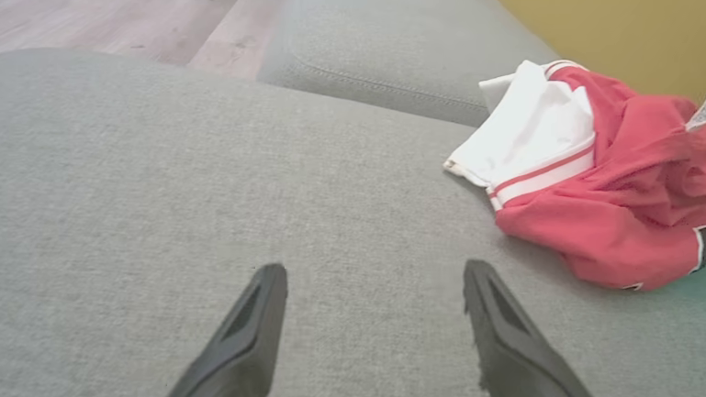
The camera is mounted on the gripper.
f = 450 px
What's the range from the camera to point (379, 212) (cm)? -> I'd estimate 27.3 cm.
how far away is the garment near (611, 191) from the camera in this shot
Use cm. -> Approximately 26.1 cm.
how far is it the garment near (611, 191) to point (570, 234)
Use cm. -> About 4.4 cm, straight-line.
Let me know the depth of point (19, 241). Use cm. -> About 20.7 cm.
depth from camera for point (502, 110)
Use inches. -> 13.2 in, roughly.
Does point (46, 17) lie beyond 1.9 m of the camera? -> nope
